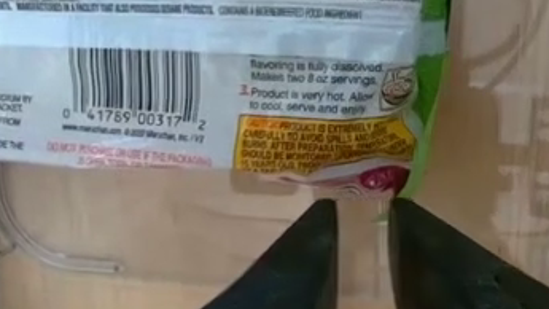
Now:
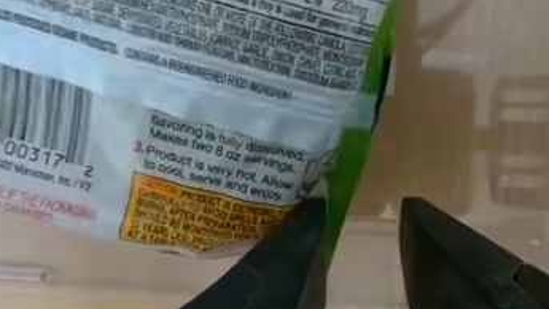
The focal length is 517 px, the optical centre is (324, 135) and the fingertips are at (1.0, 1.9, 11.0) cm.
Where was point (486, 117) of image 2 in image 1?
[525, 135]
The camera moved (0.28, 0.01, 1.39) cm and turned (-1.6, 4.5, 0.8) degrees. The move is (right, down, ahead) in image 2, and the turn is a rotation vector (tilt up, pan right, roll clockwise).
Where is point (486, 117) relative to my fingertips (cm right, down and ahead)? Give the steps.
Match in image 1: (525, 135)
Lens distortion: small
Corrected for the turn = (525, 135) rotated by (1.6, -4.5, -0.8) degrees = (480, 118)
Disparity in x = 480 − 486 = -6 px, too small to triangulate
Estimated depth ≈ 12.0 cm
Right of the camera = (x − centre x) × depth ÷ focal length = (486 − 324) × 12.0 ÷ 517 = 3.8 cm
Down from the camera = (y − centre y) × depth ÷ focal length = (117 − 135) × 12.0 ÷ 517 = -0.4 cm
From the fingertips = (right, down, depth) − fingertips = (3.8, -0.4, 12.0) − (1.0, 1.9, 11.0) = (2.8, -2.3, 1.0) cm
Would closing now pinch that exact spot? no
